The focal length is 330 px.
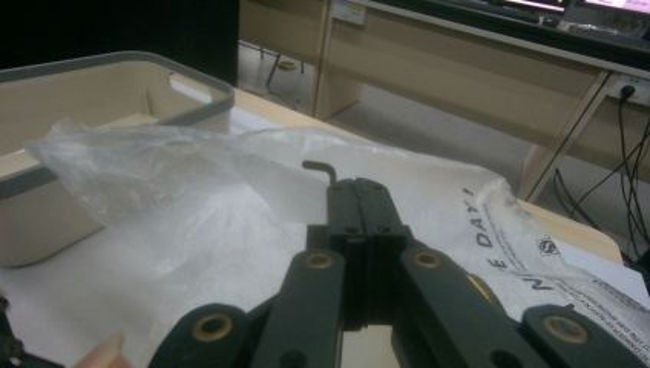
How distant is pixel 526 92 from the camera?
1377 millimetres

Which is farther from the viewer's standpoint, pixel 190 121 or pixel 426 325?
pixel 190 121

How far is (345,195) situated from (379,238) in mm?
29

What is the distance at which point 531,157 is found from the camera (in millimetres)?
1822

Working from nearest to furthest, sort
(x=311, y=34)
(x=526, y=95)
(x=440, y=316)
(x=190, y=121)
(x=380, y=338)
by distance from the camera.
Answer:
(x=440, y=316) < (x=380, y=338) < (x=190, y=121) < (x=526, y=95) < (x=311, y=34)

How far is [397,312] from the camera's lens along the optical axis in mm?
76

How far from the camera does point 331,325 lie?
0.174ft

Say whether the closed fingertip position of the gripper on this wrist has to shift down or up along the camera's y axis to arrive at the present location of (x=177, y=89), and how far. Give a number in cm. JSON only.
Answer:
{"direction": "up", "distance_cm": 13.4}

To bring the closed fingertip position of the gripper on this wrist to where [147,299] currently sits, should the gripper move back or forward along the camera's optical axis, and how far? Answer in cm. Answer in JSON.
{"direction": "forward", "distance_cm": 14.8}

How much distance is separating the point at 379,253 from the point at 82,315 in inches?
10.42

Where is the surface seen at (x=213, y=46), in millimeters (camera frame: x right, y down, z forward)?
(-499, -619, 1497)

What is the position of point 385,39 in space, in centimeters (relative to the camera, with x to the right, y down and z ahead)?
(28.6, -67.9, 155.7)

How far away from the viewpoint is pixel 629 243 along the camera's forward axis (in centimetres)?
134.2

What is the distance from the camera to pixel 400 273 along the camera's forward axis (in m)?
0.070

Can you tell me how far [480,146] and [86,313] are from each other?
2198 millimetres

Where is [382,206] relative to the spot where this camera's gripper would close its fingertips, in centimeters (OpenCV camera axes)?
(0.8, 0.0, -1.8)

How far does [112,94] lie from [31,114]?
92 millimetres

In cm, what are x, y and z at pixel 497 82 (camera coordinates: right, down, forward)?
(73.7, -43.5, 141.3)

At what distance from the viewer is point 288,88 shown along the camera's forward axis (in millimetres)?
2259

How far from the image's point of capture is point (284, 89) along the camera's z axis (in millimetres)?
2219

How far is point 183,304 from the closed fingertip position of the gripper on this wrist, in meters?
0.210

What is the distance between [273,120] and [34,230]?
378 millimetres

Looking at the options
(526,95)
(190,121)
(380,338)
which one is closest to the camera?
(380,338)

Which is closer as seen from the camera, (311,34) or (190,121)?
(190,121)

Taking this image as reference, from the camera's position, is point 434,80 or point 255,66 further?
point 255,66

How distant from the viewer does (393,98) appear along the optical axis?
8.119 ft

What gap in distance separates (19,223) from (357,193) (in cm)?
27.3
